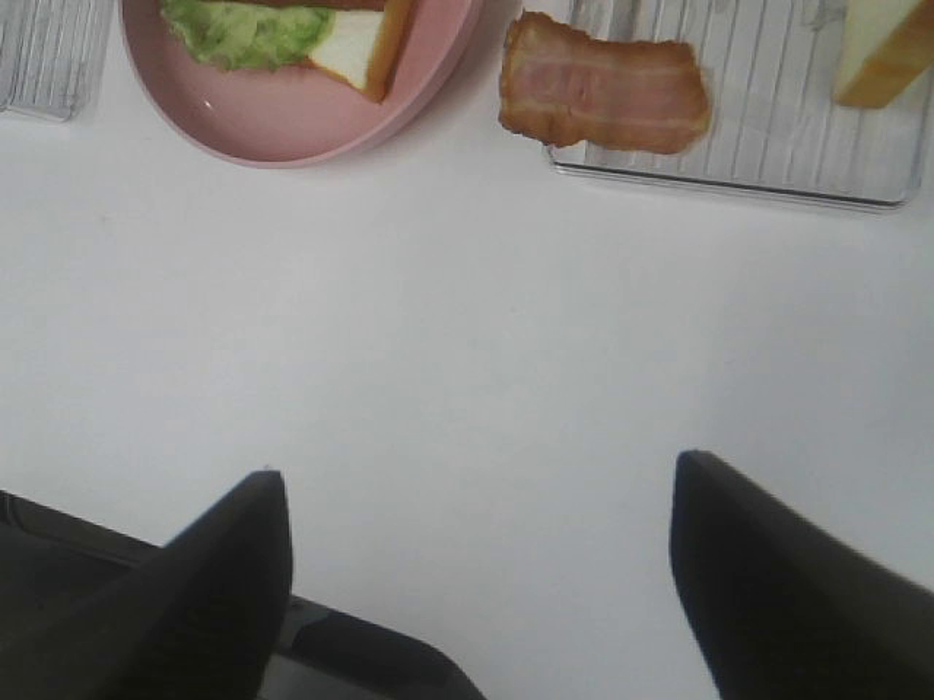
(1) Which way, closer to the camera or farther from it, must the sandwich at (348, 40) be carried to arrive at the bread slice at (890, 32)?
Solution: closer
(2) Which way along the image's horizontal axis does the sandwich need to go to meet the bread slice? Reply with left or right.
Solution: right
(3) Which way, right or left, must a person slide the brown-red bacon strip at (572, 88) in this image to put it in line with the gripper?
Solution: left
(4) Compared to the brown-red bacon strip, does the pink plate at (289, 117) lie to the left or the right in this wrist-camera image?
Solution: left
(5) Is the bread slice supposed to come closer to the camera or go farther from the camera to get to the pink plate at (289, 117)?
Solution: farther
